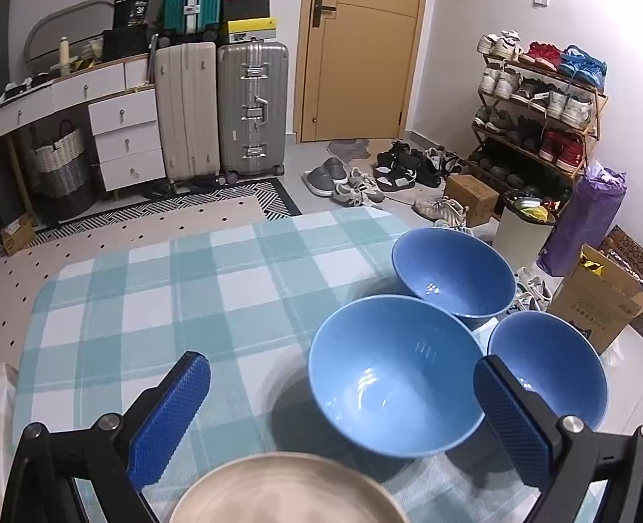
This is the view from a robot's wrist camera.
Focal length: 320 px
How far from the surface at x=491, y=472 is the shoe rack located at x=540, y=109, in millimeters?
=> I get 1779 millimeters.
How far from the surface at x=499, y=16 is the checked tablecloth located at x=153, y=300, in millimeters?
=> I get 2696 millimeters.
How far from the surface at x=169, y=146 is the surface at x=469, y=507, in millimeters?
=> I get 2030 millimeters.
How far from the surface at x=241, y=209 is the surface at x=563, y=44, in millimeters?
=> I get 2353 millimeters.
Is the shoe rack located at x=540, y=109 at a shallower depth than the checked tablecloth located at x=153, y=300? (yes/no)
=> no
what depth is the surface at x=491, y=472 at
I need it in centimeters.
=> 29.6 centimeters or so.
